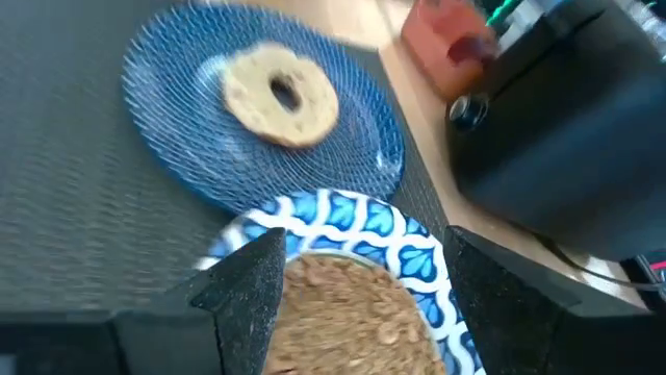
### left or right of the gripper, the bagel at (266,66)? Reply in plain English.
From the hand's current position, the bagel at (266,66) is to the left.

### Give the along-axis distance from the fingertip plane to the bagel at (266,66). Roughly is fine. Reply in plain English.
The approach depth from the fingertips to the bagel at (266,66) is about 7 inches.

